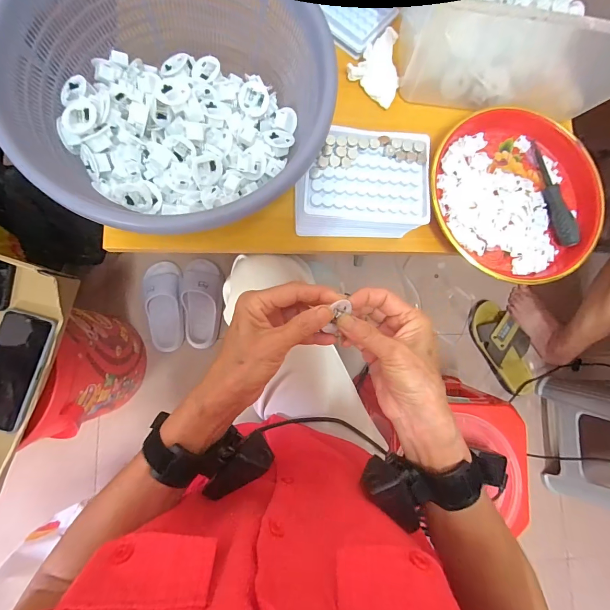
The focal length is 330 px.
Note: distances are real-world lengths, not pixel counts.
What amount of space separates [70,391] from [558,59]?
84.9 centimetres

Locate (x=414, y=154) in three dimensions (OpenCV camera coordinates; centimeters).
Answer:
(11.4, -15.8, 34.3)

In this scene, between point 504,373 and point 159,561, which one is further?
point 504,373

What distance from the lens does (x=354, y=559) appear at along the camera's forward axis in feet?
0.701

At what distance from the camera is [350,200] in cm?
33.5

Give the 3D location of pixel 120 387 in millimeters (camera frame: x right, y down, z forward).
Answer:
(-401, 180, 714)

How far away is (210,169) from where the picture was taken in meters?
0.345

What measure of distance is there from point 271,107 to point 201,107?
3.32 inches

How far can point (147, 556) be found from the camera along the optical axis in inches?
7.95

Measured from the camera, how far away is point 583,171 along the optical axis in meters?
0.417

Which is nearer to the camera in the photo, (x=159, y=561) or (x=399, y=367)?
(x=159, y=561)

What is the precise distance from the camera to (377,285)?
91.2 cm

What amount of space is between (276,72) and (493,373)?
0.886 metres

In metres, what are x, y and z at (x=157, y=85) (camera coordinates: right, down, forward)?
(-0.148, -0.220, 0.329)

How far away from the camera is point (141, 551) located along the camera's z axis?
205 millimetres

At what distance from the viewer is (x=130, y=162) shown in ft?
1.084

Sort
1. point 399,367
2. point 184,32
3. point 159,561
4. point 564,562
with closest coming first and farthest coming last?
point 159,561
point 399,367
point 184,32
point 564,562

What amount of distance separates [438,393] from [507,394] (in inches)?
31.36

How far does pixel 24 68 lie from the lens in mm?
295

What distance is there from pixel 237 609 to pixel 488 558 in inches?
8.94

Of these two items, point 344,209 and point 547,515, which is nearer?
point 344,209

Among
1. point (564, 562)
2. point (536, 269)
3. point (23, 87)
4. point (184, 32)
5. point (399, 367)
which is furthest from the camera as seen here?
point (564, 562)

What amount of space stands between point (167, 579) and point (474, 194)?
47.2 cm
